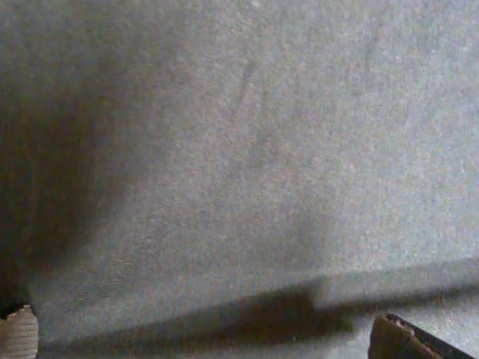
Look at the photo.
Q1. how much distance between gripper fingers and the cloth at pixel x=218, y=175
Roughly is fine.
A1. 0.04 m.

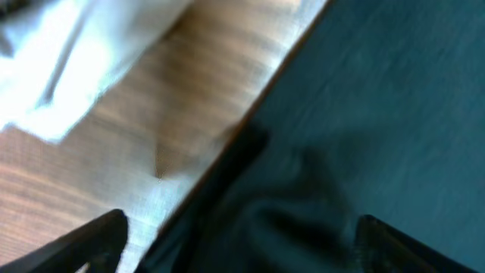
Q2. how much distance between gripper fingers and the cloth at pixel x=74, y=42
Roughly is fine.
A2. 0.08 m.

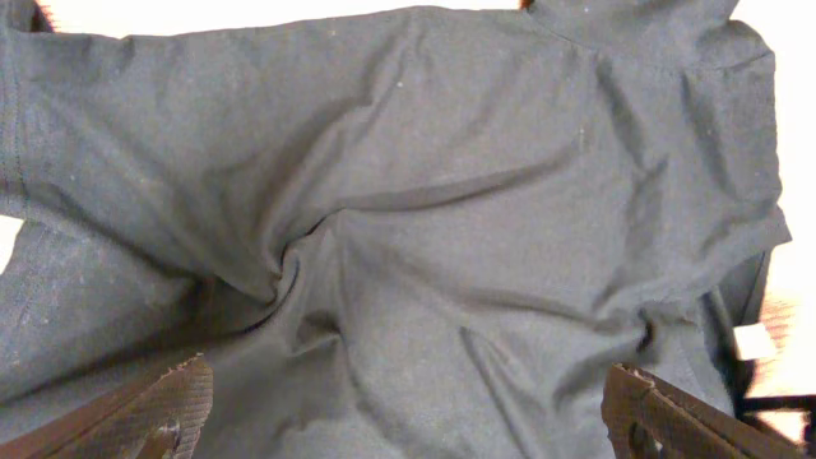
Q3. how much distance between gripper fingers and the black fabric at pixel x=423, y=205
Roughly is fine.
A3. 0.20 m.

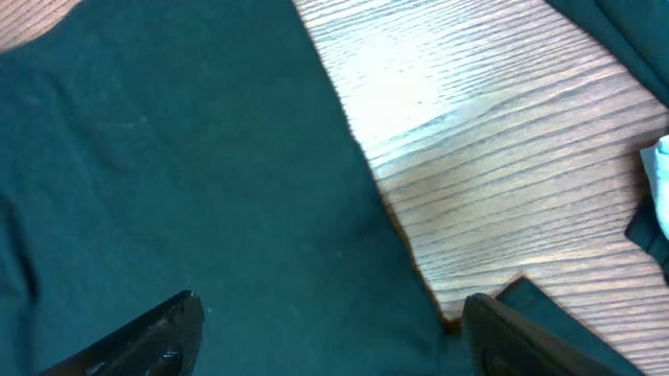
Q4. how much distance between gripper fingers and the dark cloth at pixel x=625, y=24
Roughly is fine.
A4. 0.25 m.

